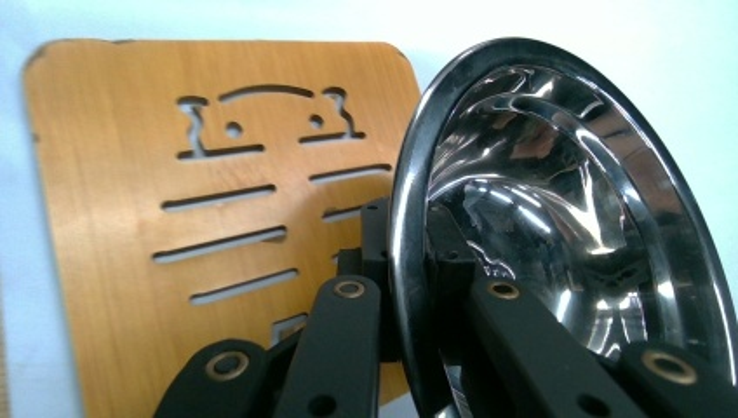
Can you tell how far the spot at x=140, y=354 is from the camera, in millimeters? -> About 107 millimetres from the camera.
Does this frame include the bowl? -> Yes.
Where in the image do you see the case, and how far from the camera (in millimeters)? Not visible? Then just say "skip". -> skip
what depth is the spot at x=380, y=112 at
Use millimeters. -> Around 163 millimetres.
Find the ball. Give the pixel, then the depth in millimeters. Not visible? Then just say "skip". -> skip
